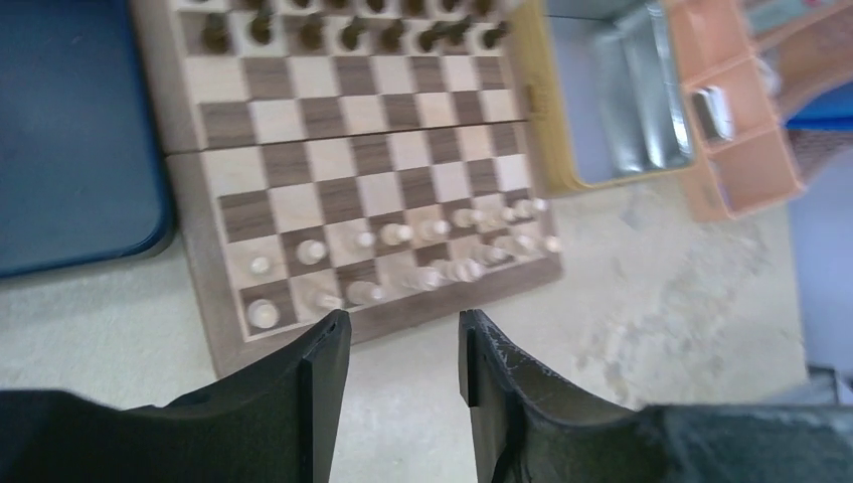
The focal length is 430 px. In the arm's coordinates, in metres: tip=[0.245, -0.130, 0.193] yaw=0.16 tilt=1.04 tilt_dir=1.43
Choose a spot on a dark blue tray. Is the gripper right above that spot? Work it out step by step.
Dark blue tray: at (83, 195)
Where the gripper would land: (305, 312)
Offset right in the image ≈ -0.133 m
Offset up in the image ≈ 0.068 m
Image right, in the arm's axes = (cos(yaw), sin(yaw)) = (cos(0.16), sin(0.16)) = (0.987, 0.159)
Image up, in the arm's axes = (-sin(yaw), cos(yaw)) = (-0.159, 0.987)
Move = offset right × image right + offset up × image up = -0.133 × (0.987, 0.159) + 0.068 × (-0.159, 0.987) = (-0.142, 0.046) m
New position = tip + move = (0.245, -0.130) + (-0.142, 0.046) = (0.103, -0.084) m
Distance to move = √((-0.142)² + 0.046²) = 0.149 m
Lined up (within 0.02 m)? 0.149 ≥ 0.02, so no
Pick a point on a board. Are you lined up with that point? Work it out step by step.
Board: at (333, 143)
Where the gripper would land: (305, 312)
Offset right in the image ≈ 0.008 m
Offset up in the image ≈ 0.116 m
Image right, in the arm's axes = (cos(yaw), sin(yaw)) = (cos(0.16), sin(0.16)) = (0.987, 0.159)
Image up, in the arm's axes = (-sin(yaw), cos(yaw)) = (-0.159, 0.987)
Move = offset right × image right + offset up × image up = 0.008 × (0.987, 0.159) + 0.116 × (-0.159, 0.987) = (-0.011, 0.116) m
New position = tip + move = (0.245, -0.130) + (-0.011, 0.116) = (0.234, -0.014) m
Distance to move = √((-0.011)² + 0.116²) = 0.117 m
Lined up (within 0.02 m)? 0.117 ≥ 0.02, so no
